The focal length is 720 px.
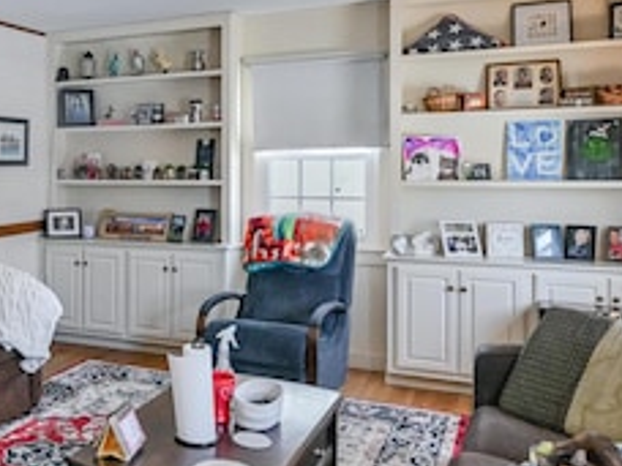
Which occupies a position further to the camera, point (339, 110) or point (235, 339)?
point (339, 110)

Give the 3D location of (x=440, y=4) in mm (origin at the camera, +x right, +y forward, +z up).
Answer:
(716, 4728, 1403)

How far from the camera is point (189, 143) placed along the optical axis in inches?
208

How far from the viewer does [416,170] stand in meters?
4.74

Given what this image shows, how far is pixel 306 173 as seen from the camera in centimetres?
520

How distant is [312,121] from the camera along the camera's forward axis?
503 centimetres

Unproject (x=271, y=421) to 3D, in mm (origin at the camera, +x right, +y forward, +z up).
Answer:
(-153, 2441, -599)

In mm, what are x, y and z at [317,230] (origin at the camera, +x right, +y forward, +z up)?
(-7, 4418, 26)

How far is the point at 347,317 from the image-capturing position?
4.36 meters

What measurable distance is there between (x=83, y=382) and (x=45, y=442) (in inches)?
38.9

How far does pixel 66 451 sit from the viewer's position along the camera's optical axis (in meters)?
3.21

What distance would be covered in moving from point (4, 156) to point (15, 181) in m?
0.23

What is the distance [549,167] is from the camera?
4.73 metres

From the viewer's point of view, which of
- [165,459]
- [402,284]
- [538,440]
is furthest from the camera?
[402,284]

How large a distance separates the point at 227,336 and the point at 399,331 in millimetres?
2218

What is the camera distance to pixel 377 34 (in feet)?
16.0

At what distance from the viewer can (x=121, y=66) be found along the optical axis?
524cm

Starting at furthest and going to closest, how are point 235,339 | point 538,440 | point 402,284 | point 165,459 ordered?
point 402,284, point 235,339, point 538,440, point 165,459

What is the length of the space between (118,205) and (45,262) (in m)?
0.72

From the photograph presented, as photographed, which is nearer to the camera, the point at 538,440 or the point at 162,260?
the point at 538,440

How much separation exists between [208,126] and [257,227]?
984 millimetres

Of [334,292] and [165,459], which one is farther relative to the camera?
[334,292]

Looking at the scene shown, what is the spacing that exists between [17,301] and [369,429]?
1842mm
